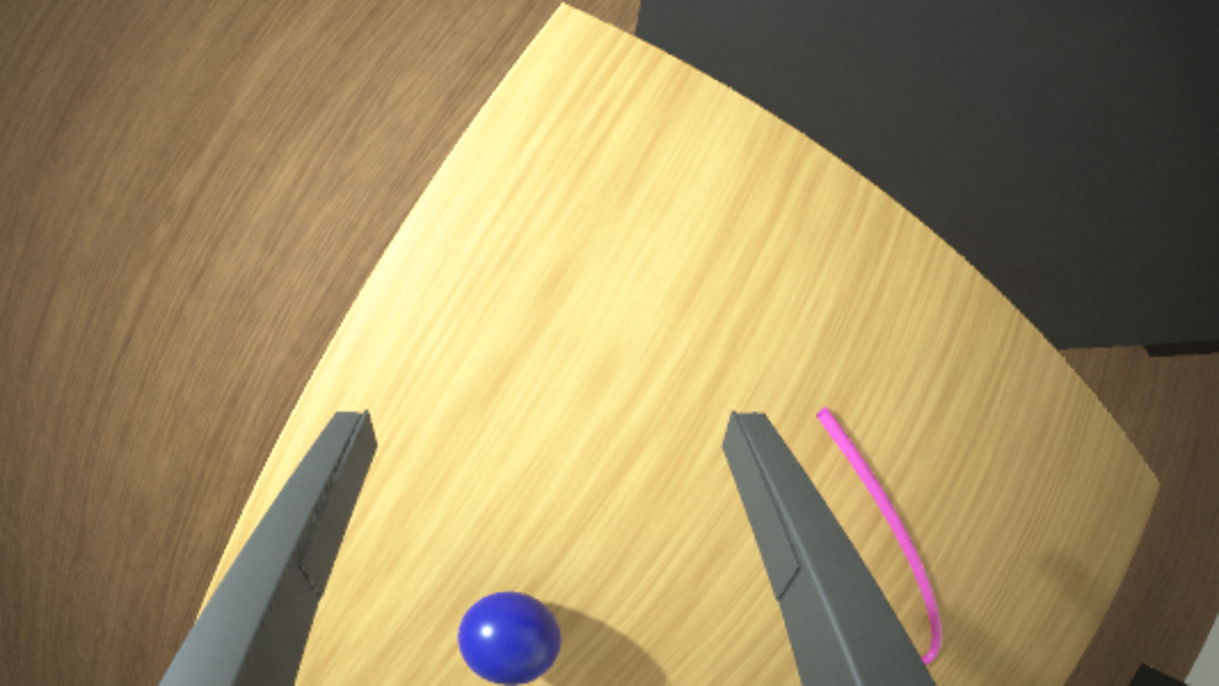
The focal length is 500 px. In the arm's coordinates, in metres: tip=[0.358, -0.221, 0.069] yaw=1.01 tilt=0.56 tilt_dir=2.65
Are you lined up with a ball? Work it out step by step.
Ball: pixel (508, 639)
Spot straight below the gripper: (562, 384)
Gap right in the image ≈ -0.019 m
Gap up in the image ≈ -0.098 m
Image right, in the arm's axes = (cos(yaw), sin(yaw)) = (cos(1.01), sin(1.01)) = (0.532, 0.847)
Image up, in the arm's axes = (-sin(yaw), cos(yaw)) = (-0.847, 0.532)
Move = gap right × image right + gap up × image up = -0.019 × (0.532, 0.847) + (-0.098) × (-0.847, 0.532) = (0.073, -0.068) m
Target = tip + move = (0.358, -0.221) + (0.073, -0.068) = (0.431, -0.289) m
Length of the move = √(0.073² + (-0.068)²) = 0.100 m
Lined up (within 0.02 m)? 0.100 ≥ 0.02, so no
